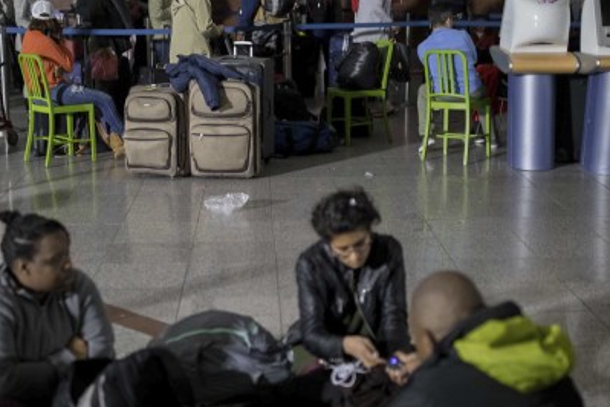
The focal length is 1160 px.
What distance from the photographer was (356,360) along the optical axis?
14.0 ft

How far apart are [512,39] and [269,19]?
3.68 meters

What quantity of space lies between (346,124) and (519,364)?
26.7 feet

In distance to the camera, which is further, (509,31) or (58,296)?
(509,31)

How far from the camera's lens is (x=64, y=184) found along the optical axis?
355 inches

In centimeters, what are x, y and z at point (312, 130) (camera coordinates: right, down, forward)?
(7, -64, 1016)

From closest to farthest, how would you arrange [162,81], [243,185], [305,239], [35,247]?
1. [35,247]
2. [305,239]
3. [243,185]
4. [162,81]

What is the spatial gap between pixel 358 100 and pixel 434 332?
9320 millimetres

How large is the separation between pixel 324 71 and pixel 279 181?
551 centimetres

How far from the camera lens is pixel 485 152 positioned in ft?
33.5

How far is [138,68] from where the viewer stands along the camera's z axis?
39.5 ft

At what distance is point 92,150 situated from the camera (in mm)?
10104

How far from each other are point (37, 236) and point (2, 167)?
634 centimetres

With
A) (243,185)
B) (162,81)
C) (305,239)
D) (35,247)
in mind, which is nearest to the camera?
(35,247)

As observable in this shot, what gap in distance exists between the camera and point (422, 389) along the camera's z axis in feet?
8.79

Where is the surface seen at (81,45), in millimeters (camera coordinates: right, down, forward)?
(-2262, -1604, 11648)

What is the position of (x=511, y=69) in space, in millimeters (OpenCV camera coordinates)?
(1638, -1063, 9270)

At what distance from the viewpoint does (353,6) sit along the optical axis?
539 inches

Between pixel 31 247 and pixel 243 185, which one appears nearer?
pixel 31 247

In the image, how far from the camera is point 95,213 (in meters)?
7.99

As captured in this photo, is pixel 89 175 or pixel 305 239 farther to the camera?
pixel 89 175

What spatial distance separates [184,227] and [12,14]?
20.2 ft

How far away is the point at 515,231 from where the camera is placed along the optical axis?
24.4 ft
